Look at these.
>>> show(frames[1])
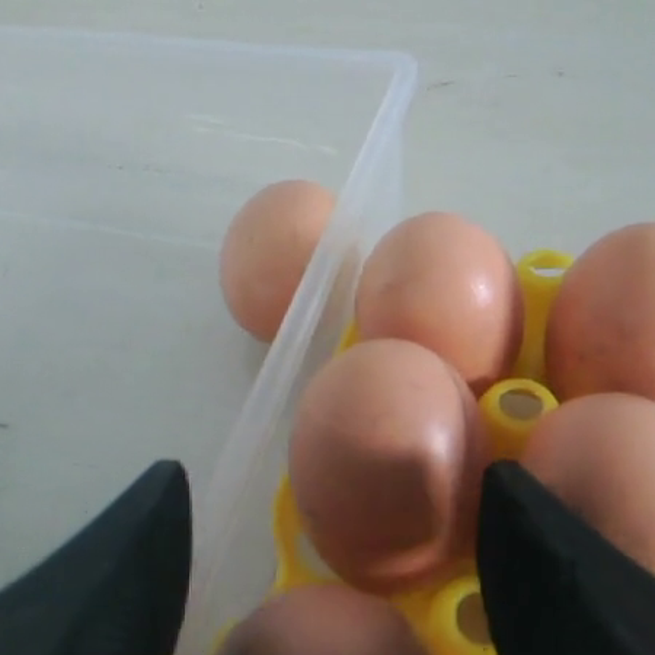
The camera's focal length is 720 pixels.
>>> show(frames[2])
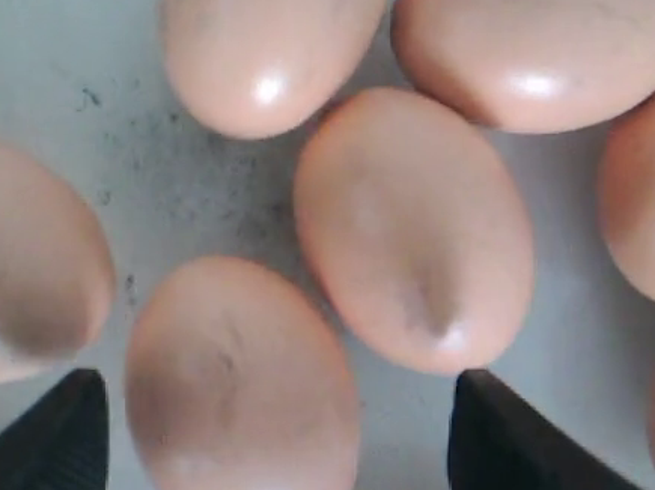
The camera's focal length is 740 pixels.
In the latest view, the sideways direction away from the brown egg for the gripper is left.
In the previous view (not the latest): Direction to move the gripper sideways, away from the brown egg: left.
